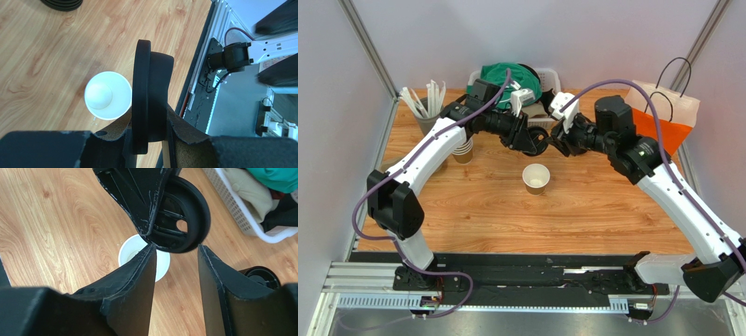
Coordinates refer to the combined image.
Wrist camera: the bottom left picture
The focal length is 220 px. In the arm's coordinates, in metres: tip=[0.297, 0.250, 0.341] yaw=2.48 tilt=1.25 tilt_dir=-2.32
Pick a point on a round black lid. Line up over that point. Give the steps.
Round black lid: pixel (185, 217)
Spot straight below the gripper: (137, 286)
Gap right in the image: about 0.020 m
Gap up in the image: about 0.043 m
Image right, in the arm's axes = (cos(yaw), sin(yaw)) = (cos(2.48), sin(2.48)) = (-0.789, 0.614)
Image up, in the arm's axes = (-sin(yaw), cos(yaw)) = (-0.614, -0.789)
Move = gap right * image right + gap up * image up = 0.020 * (-0.789, 0.614) + 0.043 * (-0.614, -0.789) = (-0.042, -0.022) m
New position = tip + move = (0.297, 0.250) + (-0.042, -0.022) = (0.255, 0.228) m
Distance to move = sqrt((-0.042)^2 + (-0.022)^2) = 0.047 m
Lined up before the move (within 0.02 m)? 0.047 >= 0.02, so no
